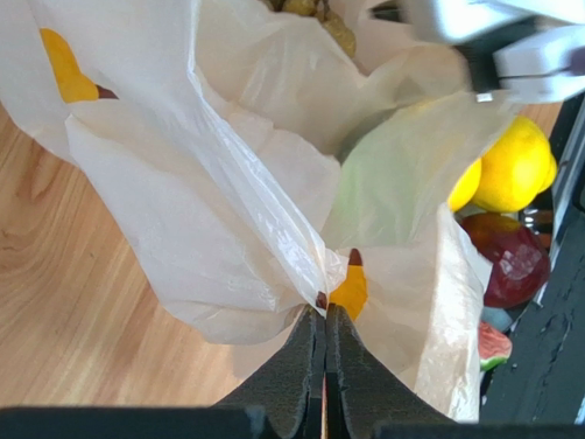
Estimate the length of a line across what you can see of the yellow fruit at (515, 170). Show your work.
Actual size ≈ 6.9 cm
Endpoints: (482, 208), (546, 137)
Size in pixels = √((546 - 482)² + (208 - 137)²) = 96 px
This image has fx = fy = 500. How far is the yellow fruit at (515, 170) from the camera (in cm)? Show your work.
Distance from the camera = focal length × actual size / size in pixels = 500 × 6.9 / 96 = 35.9 cm
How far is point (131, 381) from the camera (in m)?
0.341
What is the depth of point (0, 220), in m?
0.308
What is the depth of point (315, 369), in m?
0.099
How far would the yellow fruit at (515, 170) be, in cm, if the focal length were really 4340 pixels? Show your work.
Distance from the camera = focal length × actual size / size in pixels = 4340 × 6.9 / 96 = 311.9 cm
